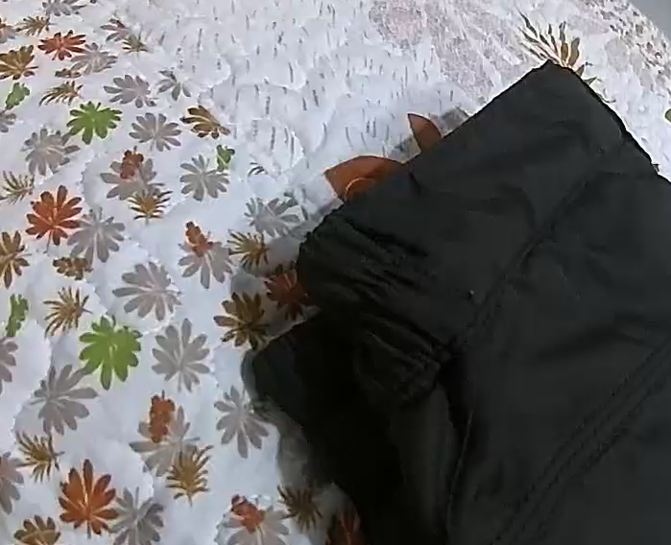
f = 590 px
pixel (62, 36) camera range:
0.15 m
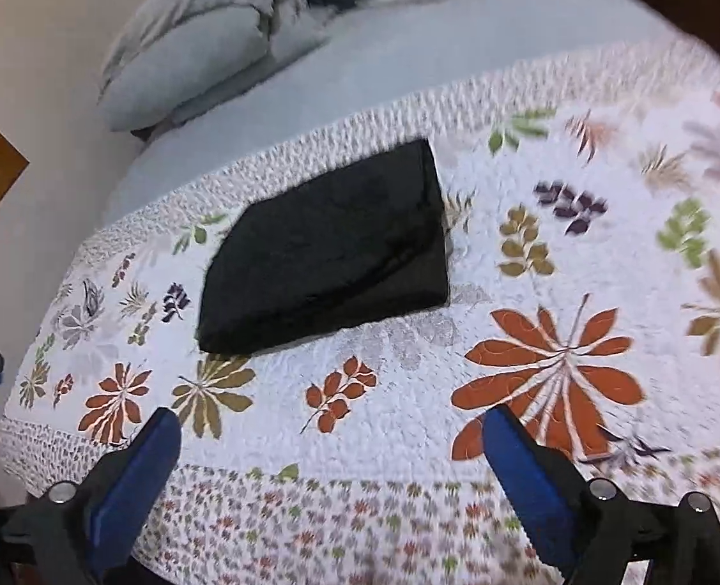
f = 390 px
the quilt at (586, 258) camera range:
0.35 m
